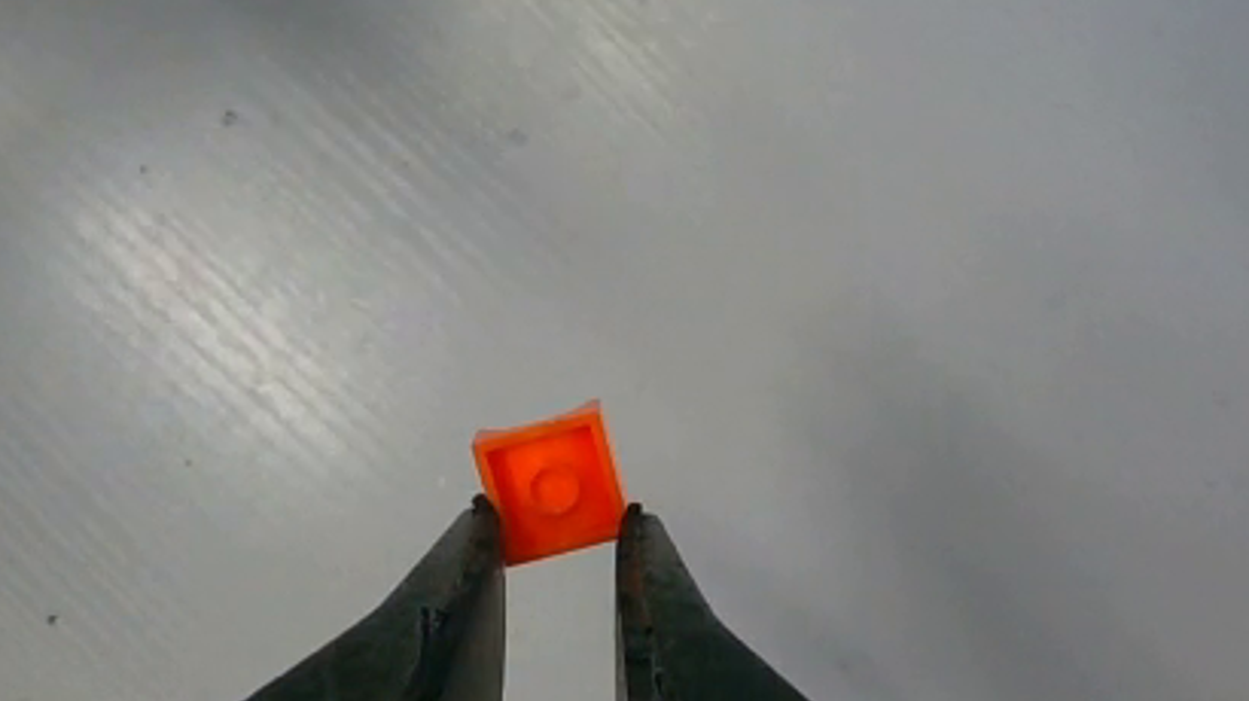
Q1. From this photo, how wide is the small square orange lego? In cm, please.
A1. 1.6 centimeters.

